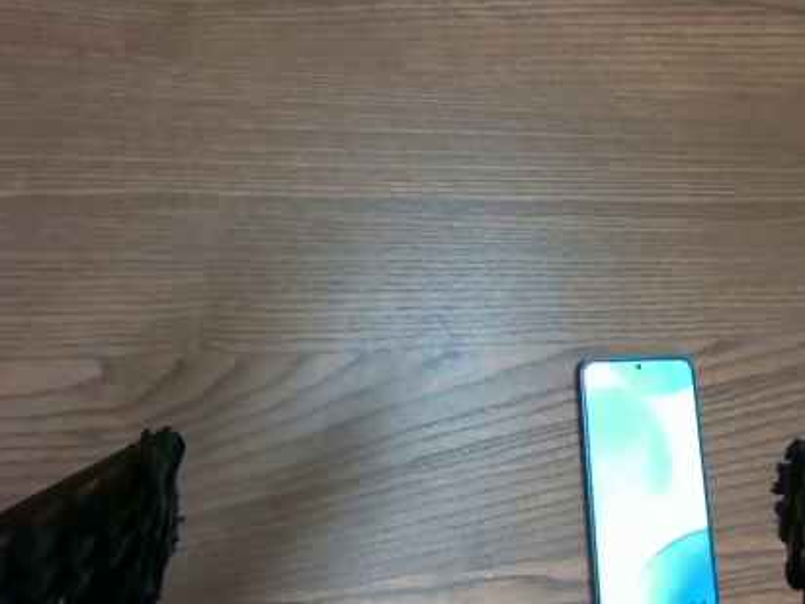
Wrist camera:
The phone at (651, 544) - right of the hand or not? Yes.
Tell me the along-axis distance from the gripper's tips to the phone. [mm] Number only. 183
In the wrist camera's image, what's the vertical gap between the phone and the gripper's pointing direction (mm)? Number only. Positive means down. +239
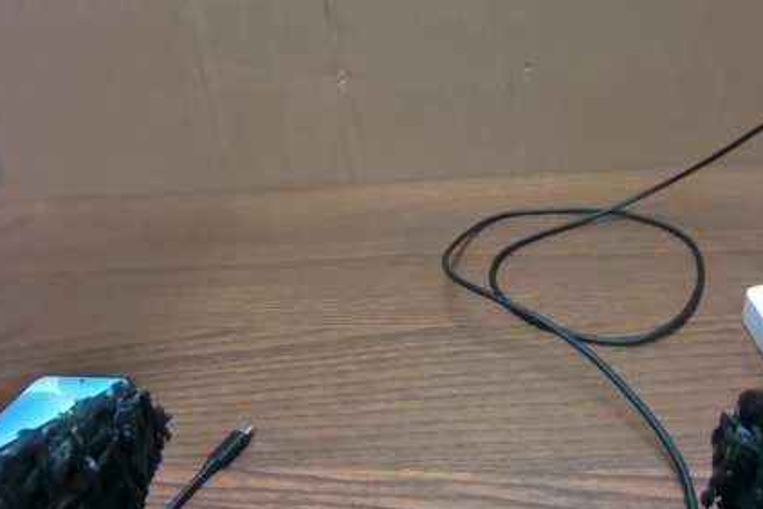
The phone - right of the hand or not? No.
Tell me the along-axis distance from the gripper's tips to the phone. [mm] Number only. 214
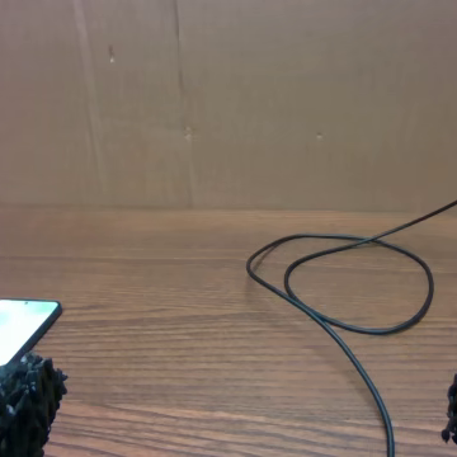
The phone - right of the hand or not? No.
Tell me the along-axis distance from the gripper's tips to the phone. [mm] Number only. 234
